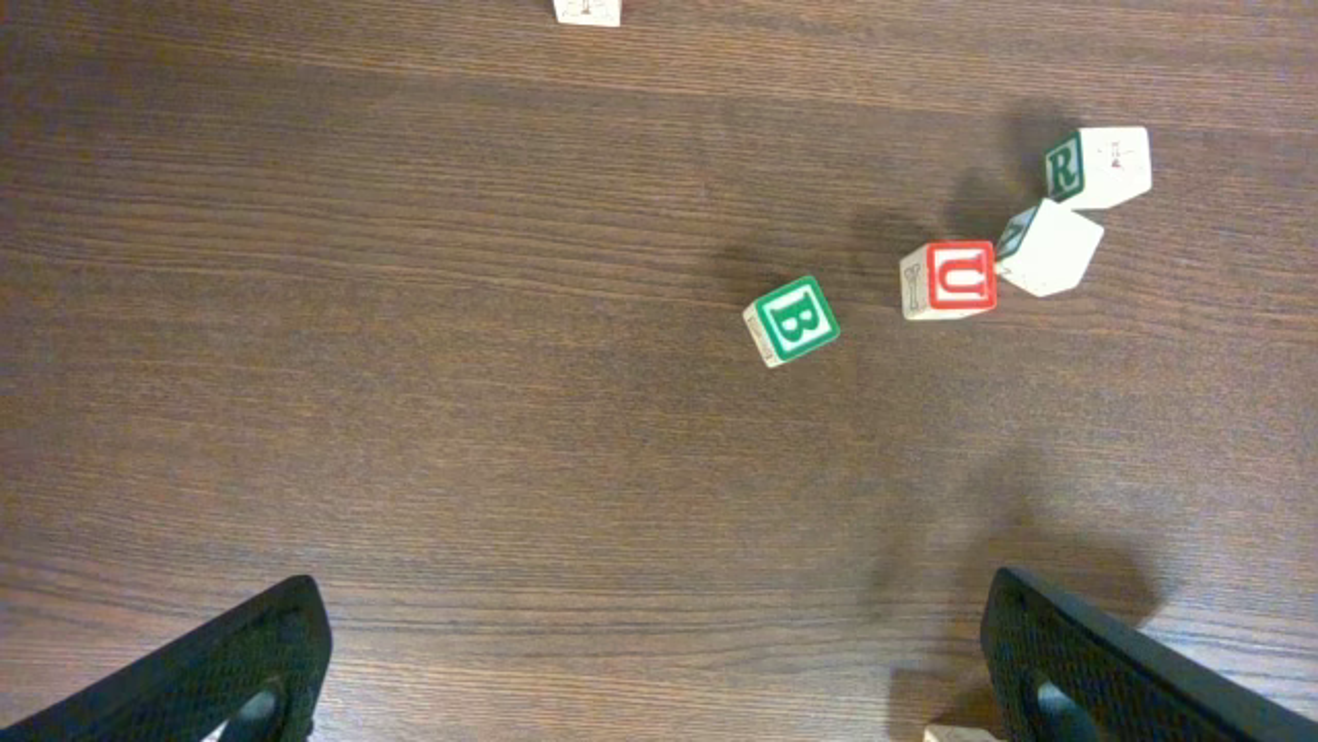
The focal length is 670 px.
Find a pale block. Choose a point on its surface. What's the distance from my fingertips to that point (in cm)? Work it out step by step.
Where the fingertips would meet: pixel (653, 609), depth ~ 9.5 cm
Pale block: pixel (1051, 240), depth ~ 29.6 cm
Forward = object depth - fingertip depth = 29.6 - 9.5 = 20.1 cm
Right of the fingertips ~ 17.6 cm
Down from the fingertips ~ -9.3 cm
Straight-line distance = sqrt(forward**2 + right**2 + down**2) = sqrt(20.1**2 + 17.6**2 + (-9.3)**2) = 28.3 cm
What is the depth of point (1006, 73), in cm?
33.5
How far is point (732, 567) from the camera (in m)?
0.314
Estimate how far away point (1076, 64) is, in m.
0.336
